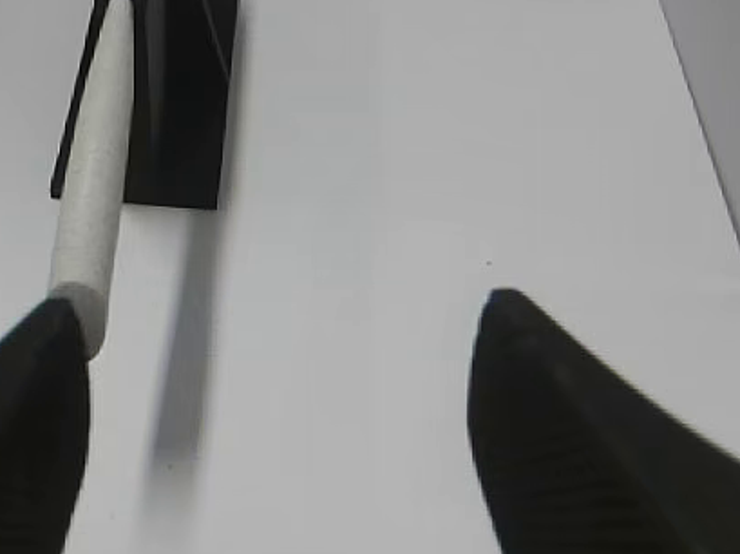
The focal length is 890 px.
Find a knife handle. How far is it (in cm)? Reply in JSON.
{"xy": [96, 171], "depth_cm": 27.3}
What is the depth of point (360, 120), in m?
0.458
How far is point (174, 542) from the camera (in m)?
0.325
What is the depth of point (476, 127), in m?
0.463
